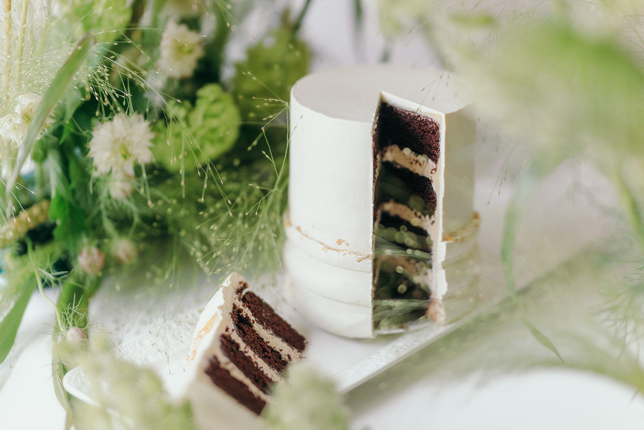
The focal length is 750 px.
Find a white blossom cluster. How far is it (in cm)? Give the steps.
Location: (121, 150)
Opposite edges: (112, 197), (127, 116)
Size in pixels = sqrt((127 - 112)^2 + (197 - 116)^2) = 82 px
Physical size: about 5.9 cm
Depth = focal length * physical size / size in pixels = 750 * 5.9 / 82 = 54.0 cm
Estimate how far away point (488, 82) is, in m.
0.361
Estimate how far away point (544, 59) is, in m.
0.355
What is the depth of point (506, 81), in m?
0.366
